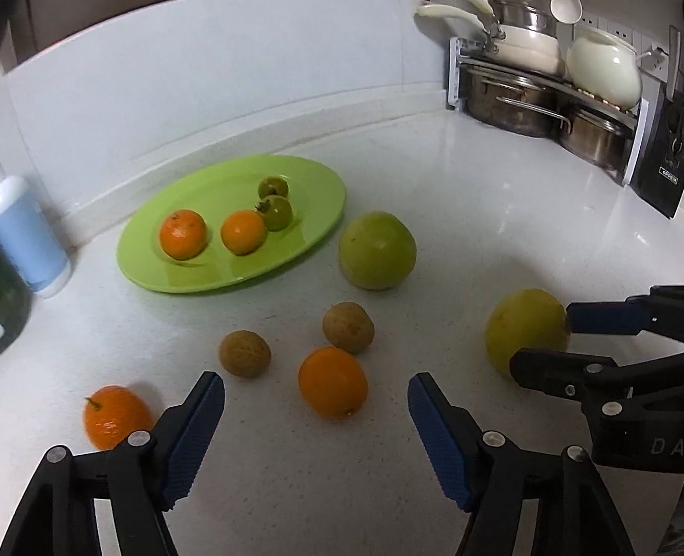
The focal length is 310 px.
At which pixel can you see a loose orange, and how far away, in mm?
(332,381), 134 mm

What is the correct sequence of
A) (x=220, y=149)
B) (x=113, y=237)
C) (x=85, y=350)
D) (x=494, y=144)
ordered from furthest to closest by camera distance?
(x=494, y=144) > (x=220, y=149) > (x=113, y=237) > (x=85, y=350)

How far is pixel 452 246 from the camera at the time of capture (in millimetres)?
241

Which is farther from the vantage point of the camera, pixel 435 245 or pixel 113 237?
pixel 113 237

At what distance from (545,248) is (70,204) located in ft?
1.672

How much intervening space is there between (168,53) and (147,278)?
27.1cm

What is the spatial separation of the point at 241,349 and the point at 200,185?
0.245 m

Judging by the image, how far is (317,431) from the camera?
0.463 ft

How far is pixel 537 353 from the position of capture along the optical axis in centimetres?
11.2

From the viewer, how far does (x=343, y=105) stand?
0.434 meters

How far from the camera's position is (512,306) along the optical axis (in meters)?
0.145

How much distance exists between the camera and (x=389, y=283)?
0.192m

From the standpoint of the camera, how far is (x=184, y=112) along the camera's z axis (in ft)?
1.009

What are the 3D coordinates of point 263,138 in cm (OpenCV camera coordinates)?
(-10.2, -19.0, 38.5)

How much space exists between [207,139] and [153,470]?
0.387m

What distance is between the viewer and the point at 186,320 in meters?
0.196

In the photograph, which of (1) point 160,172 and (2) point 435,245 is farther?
(1) point 160,172

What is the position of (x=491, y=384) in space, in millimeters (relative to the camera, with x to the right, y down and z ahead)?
(85, 58, 154)
